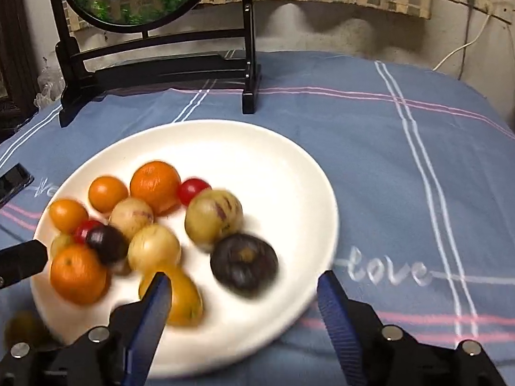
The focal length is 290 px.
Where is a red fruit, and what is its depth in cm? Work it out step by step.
Location: (188, 188)
Opposite edges: (179, 198), (202, 180)
Apparent size = √((202 − 179)² + (198 − 180)²) = 29 px
Real size ≈ 2.4 cm
Depth = focal length × real size / apparent size = 290 × 2.4 / 29 = 24.0 cm
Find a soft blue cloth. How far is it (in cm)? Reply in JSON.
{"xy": [437, 188], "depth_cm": 23.7}
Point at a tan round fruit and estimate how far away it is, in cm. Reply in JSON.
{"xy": [154, 245], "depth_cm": 18.2}
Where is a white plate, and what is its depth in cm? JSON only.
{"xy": [285, 194], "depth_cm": 24.2}
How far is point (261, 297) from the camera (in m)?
0.183
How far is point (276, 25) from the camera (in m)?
0.885
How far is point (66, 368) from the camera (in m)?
0.060
